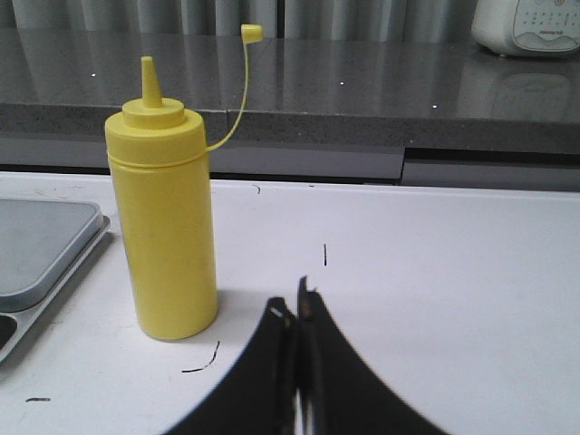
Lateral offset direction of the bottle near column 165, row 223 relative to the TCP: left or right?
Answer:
Left.
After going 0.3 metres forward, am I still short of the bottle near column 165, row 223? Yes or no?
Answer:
No.
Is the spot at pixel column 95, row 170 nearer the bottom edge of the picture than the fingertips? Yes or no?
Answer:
No.
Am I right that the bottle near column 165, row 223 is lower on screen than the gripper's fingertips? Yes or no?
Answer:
No.
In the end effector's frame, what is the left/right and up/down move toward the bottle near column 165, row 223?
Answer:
0.084 metres to the left, 0.041 metres down.
